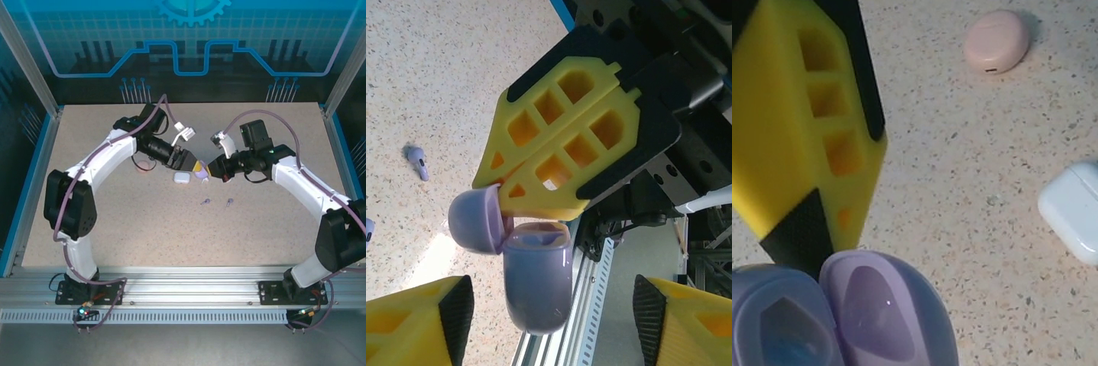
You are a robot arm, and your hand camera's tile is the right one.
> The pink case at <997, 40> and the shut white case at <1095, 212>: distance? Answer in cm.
My estimate is 15.3 cm.
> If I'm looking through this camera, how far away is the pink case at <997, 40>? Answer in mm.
336 mm.
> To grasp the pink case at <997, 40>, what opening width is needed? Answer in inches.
Probably around 1.9 in.
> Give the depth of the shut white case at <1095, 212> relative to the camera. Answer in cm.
The shut white case at <1095, 212> sits about 26.0 cm away.
